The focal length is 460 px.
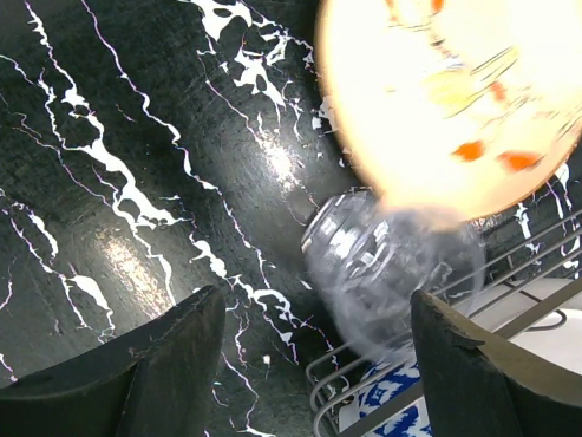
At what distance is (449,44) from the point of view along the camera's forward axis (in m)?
0.29

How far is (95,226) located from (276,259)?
4.36 inches

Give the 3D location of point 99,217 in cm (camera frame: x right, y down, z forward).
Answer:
(-11.0, 0.0, 27.3)

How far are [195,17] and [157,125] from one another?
6.4 cm

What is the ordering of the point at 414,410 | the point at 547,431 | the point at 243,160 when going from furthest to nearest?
the point at 243,160 > the point at 414,410 > the point at 547,431

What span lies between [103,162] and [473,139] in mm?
235

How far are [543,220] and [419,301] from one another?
0.896 feet

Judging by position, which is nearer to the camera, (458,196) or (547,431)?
(547,431)

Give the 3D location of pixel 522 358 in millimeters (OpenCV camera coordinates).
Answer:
(45, 27, 85)

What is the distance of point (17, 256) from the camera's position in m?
0.27

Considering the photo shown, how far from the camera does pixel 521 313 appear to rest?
24.4 cm

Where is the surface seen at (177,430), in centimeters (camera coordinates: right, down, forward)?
(-2.5, 4.8, 10.3)

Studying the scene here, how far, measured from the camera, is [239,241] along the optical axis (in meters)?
0.30

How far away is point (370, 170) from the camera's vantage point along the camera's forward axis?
29.3cm

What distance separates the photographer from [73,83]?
25.6cm

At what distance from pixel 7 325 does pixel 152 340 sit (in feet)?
0.73

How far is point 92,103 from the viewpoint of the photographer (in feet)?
0.85

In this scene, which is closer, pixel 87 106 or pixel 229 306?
pixel 87 106

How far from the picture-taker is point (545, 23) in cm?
29.8

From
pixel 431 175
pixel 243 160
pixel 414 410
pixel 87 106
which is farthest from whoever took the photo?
pixel 431 175

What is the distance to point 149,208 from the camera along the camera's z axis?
0.28 meters

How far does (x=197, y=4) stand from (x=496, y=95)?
19.8 centimetres

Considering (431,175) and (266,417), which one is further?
(266,417)
